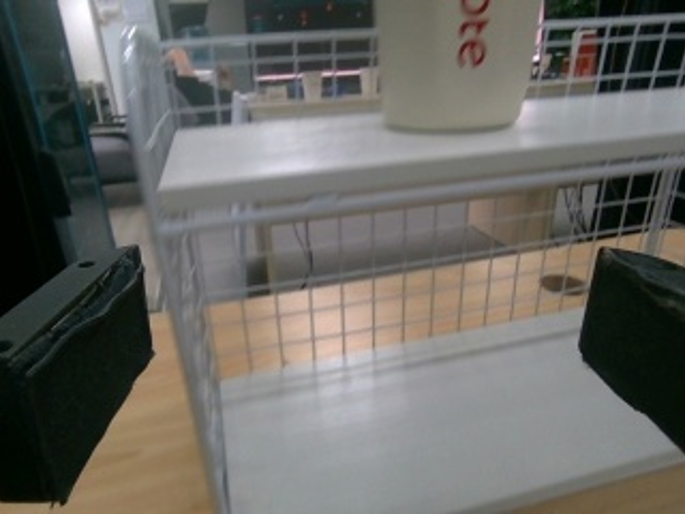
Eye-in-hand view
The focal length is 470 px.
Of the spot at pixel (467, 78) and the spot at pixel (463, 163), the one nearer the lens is the spot at pixel (463, 163).
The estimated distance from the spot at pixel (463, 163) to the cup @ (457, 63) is 6cm.
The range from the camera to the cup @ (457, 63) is 20cm.
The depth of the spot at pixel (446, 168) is 17cm.
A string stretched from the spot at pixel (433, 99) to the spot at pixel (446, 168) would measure 6cm.
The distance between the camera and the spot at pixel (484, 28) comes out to 20cm.
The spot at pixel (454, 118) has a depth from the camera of 21cm.
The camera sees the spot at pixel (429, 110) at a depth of 22cm.
